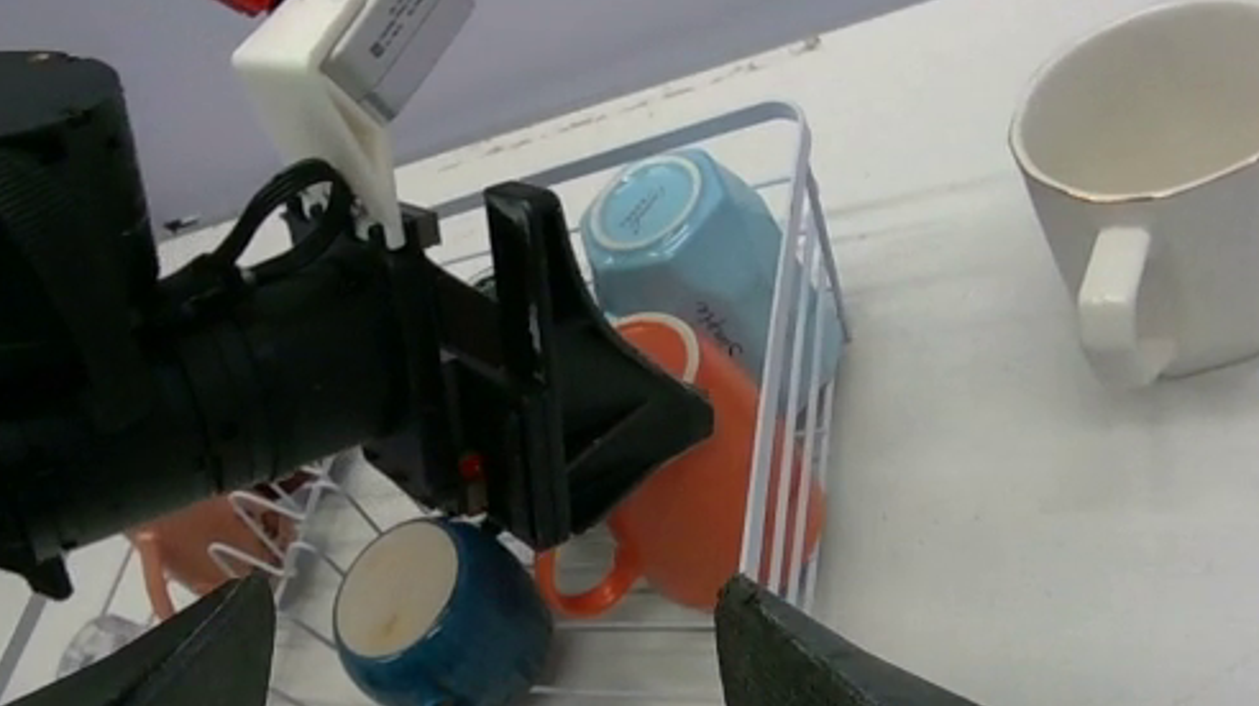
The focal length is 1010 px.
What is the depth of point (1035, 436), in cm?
38.7
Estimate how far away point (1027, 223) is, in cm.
44.0
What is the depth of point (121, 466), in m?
0.249
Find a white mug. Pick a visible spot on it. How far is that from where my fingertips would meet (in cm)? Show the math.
Where the fingertips would meet: at (489, 577), depth ≈ 14.9 cm
White mug: at (1152, 139), depth ≈ 33.3 cm
Ahead = object depth − fingertip depth = 33.3 − 14.9 = 18.4 cm
Right of the fingertips ≈ 22.0 cm
Down from the fingertips ≈ -12.4 cm
Total distance = √(ahead² + right² + down²) = √(18.4² + 22.0² + (-12.4)²) = 31.2 cm
